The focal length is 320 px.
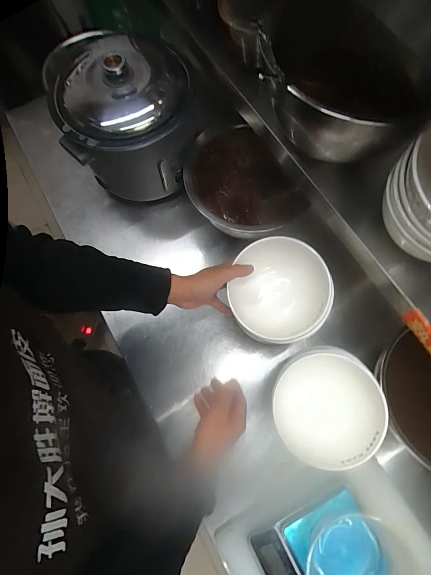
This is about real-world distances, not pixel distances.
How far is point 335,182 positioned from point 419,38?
0.28m

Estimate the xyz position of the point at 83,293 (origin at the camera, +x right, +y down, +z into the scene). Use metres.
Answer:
(-0.216, 0.011, 0.524)

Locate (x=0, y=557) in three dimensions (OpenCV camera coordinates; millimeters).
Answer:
(-141, 177, 212)

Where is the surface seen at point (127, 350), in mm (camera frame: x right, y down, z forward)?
(-202, 143, 733)

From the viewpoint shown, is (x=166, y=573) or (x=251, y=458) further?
(x=251, y=458)

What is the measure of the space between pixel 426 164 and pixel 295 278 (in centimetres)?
24.7

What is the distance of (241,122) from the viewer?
26.21 inches

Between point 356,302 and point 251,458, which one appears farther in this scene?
point 356,302

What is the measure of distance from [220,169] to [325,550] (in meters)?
0.78

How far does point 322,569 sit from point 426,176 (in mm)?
648

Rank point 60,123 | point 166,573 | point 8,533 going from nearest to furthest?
point 8,533, point 166,573, point 60,123

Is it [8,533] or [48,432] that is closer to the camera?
[8,533]

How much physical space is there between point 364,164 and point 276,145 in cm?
14.7

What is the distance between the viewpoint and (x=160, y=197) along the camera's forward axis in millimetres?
778

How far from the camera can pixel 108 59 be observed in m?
0.62

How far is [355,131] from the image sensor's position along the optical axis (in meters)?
0.41

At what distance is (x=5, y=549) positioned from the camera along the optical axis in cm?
21.7

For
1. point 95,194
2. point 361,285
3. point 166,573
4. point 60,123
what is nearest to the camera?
point 166,573

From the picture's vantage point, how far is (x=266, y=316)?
58.4 centimetres

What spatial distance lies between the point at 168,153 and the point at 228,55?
0.22m

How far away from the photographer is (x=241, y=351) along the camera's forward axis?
0.70m

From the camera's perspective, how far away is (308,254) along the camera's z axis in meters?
0.54

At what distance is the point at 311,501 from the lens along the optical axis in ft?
1.91
